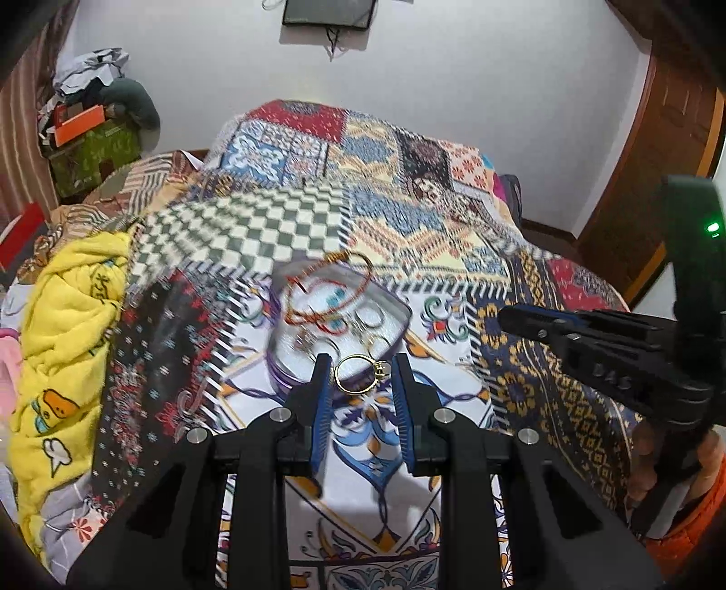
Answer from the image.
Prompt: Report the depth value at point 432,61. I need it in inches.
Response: 38.7in

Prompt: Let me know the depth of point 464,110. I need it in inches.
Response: 46.5in

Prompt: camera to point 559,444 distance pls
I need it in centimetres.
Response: 16.4cm

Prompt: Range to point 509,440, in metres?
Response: 0.070m

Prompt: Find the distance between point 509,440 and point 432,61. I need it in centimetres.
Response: 151.5cm

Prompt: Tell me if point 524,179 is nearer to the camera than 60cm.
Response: no

